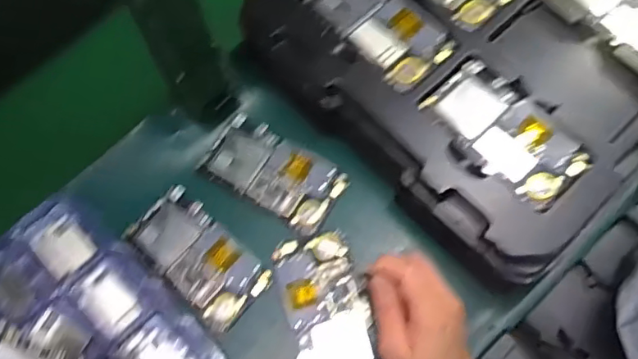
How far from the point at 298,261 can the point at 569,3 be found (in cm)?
32.6

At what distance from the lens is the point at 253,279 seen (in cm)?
48.9

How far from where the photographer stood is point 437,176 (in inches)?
17.31

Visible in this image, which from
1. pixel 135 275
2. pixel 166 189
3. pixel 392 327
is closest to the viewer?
pixel 392 327

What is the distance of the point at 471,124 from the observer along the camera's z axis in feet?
1.507

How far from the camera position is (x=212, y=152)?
0.526 metres

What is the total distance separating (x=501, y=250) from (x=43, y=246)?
0.367 metres

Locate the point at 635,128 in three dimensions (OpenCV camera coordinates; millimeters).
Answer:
(254, -41, 457)

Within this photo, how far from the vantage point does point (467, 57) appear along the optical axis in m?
0.478

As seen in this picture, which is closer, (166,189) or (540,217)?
(540,217)

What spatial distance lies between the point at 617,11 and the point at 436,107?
0.608 ft

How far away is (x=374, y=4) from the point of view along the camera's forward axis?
1.635 feet

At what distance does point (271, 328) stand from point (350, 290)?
0.074 meters

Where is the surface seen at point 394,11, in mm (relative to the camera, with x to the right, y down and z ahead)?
(65, -145, 495)

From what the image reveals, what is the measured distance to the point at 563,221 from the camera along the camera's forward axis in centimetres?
43.9

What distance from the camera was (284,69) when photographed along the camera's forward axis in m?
0.506

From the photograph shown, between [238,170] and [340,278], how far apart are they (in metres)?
0.134

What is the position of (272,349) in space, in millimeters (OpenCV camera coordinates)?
(-38, 140, 470)

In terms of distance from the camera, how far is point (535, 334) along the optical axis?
0.638 m

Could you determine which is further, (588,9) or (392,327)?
(588,9)

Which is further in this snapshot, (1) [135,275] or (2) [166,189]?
(2) [166,189]

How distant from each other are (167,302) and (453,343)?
8.95 inches

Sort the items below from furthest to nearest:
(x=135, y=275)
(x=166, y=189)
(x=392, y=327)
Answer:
(x=166, y=189)
(x=135, y=275)
(x=392, y=327)
